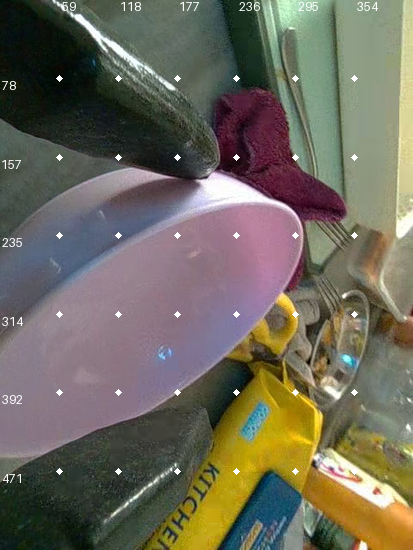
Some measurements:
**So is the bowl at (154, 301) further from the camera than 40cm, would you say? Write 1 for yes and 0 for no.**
0

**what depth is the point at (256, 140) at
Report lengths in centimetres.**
Close to 22.3cm.

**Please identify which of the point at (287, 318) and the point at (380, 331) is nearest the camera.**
The point at (287, 318) sits closer.

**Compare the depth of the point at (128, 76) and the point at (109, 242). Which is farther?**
The point at (109, 242) is further away.

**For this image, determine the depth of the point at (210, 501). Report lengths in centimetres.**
Maybe 23.5cm.

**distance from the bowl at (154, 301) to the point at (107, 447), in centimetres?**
Around 9.7cm, point to point.

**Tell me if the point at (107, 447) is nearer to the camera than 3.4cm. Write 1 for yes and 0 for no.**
0

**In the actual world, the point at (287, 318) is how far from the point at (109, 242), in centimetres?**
They're about 18.6cm apart.

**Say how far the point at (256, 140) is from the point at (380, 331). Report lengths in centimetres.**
They're about 42.7cm apart.

